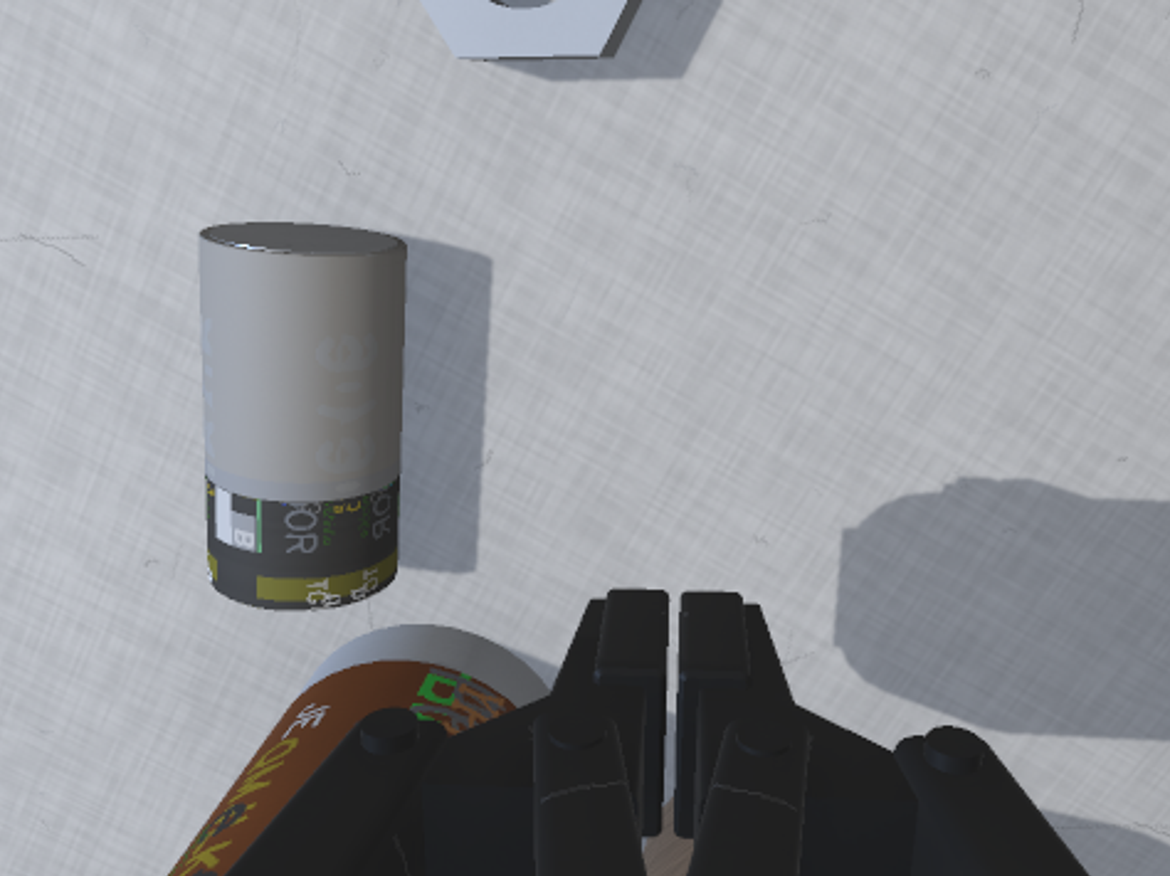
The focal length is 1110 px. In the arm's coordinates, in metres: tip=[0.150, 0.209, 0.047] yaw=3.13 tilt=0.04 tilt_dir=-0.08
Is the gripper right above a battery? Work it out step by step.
Battery: pixel (302, 410)
Spot straight below the gripper: (699, 423)
Error right in the image ≈ -0.062 m
Error up in the image ≈ 0.009 m
Image right, in the arm's axes = (cos(yaw), sin(yaw)) = (cos(3.13), sin(3.13)) = (-1.000, 0.012)
Image up, in the arm's axes = (-sin(yaw), cos(yaw)) = (-0.012, -1.000)
Move = error right × image right + error up × image up = -0.062 × (-1.000, 0.012) + 0.009 × (-0.012, -1.000) = (0.062, -0.010) m
Goal = tip + move = (0.150, 0.209) + (0.062, -0.010) = (0.212, 0.199) m
Length of the move = √(0.062² + (-0.010)²) = 0.063 m
Lined up (within 0.02 m)? 0.063 ≥ 0.02, so no
